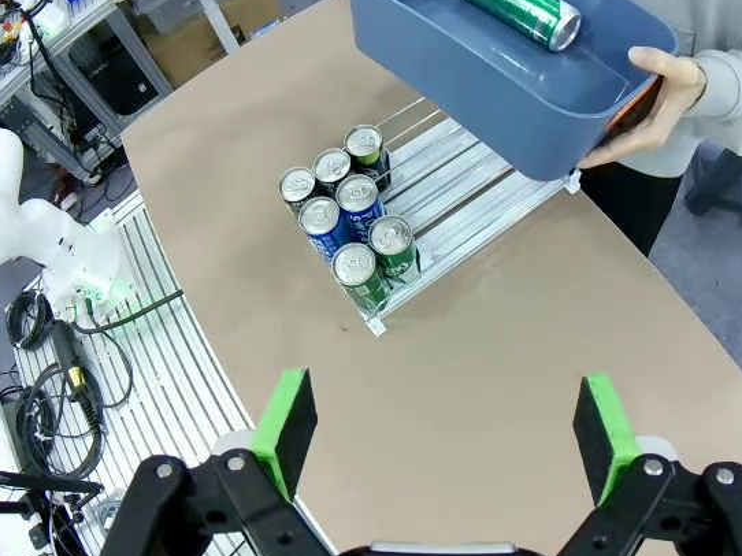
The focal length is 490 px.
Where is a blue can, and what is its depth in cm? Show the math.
Position in the image: (357, 196)
Endpoints: (345, 216), (380, 199)
Size in pixels = sqrt((380 - 345)**2 + (216 - 199)**2) = 39 px
True size ~ 4.7 cm
Distance from the camera = focal length * true size / size in pixels = 490 * 4.7 / 39 = 59.1 cm
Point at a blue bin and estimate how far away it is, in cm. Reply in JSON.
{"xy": [540, 104], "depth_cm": 36.9}
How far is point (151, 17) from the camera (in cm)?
158.5
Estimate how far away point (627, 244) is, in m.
0.698
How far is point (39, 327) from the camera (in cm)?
80.8
